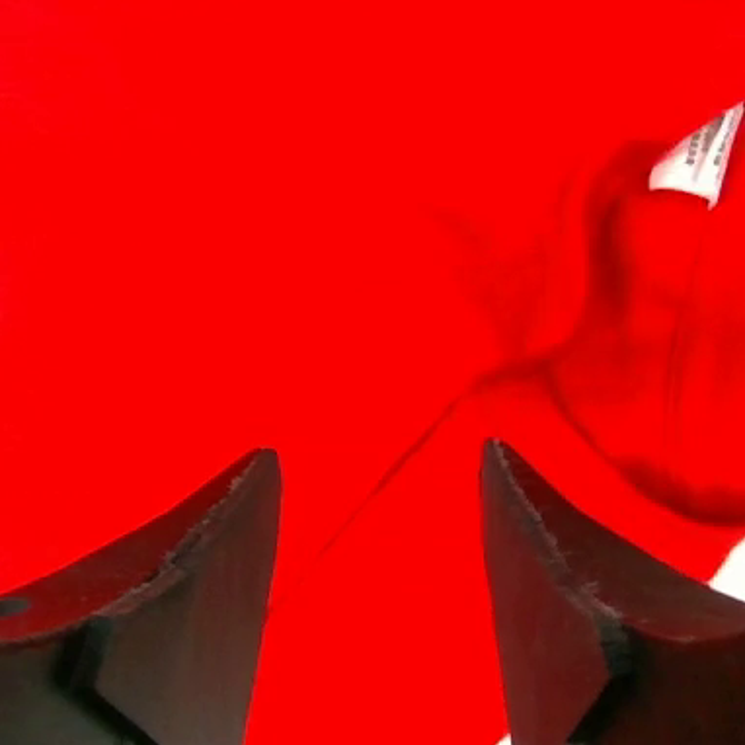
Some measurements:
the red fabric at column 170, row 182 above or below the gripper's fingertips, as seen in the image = Above
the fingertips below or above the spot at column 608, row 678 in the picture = Above
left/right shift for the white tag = 2.9 inches to the right
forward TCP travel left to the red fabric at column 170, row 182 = 4.4 inches
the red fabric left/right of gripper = Left
